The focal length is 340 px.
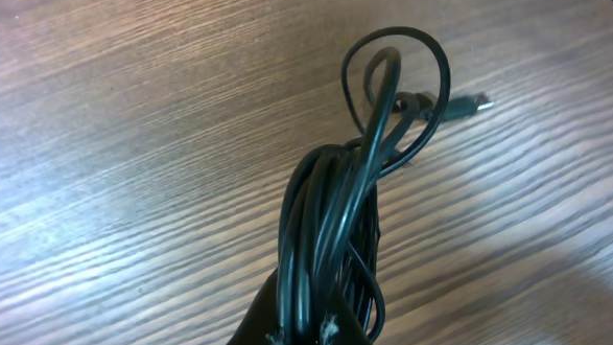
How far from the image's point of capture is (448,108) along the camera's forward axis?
245mm

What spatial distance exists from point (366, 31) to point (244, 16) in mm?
90

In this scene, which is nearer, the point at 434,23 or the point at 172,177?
the point at 172,177

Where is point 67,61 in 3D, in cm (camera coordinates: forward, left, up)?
(23.5, 16.9, 7.8)

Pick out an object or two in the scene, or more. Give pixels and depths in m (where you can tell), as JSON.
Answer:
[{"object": "small plug", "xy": [474, 104], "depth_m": 0.246}, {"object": "cables", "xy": [333, 203]}]

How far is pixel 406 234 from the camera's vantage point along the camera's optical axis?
230 mm

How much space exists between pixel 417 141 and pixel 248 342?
206 mm

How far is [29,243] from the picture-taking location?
0.216 meters

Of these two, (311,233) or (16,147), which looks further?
(16,147)

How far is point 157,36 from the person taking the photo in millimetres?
241

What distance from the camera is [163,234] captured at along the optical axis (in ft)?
0.727

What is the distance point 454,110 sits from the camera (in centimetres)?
24.5

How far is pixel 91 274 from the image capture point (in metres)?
0.216

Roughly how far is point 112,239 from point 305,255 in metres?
0.191

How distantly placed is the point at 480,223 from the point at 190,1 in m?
0.261

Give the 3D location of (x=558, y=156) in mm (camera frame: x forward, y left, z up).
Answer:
(244, -182, 12)

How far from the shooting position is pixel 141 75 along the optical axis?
9.30 inches

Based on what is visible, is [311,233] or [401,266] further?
[401,266]
